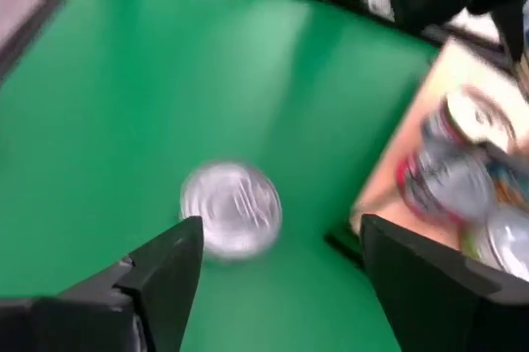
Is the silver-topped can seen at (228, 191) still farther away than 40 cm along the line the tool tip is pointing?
no
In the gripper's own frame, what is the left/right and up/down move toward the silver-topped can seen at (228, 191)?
left 3.0 cm, down 5.3 cm
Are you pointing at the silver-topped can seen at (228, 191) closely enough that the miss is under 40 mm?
no
